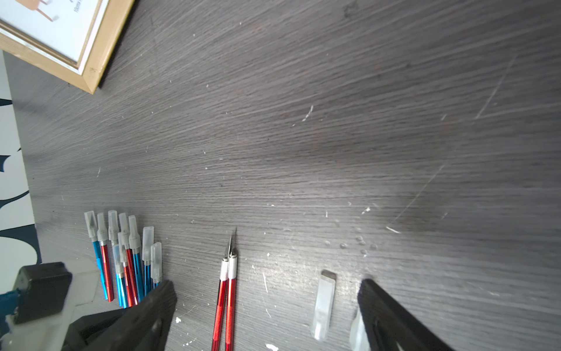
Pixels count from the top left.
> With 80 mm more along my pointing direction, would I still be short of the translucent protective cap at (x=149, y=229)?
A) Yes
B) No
A
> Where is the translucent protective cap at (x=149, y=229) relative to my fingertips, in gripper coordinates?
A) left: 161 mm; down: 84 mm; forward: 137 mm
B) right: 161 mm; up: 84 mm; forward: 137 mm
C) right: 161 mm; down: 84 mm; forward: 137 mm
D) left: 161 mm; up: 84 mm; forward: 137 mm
A
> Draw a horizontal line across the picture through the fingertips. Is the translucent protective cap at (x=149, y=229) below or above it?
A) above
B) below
A
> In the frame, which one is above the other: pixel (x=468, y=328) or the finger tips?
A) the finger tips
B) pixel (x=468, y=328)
A
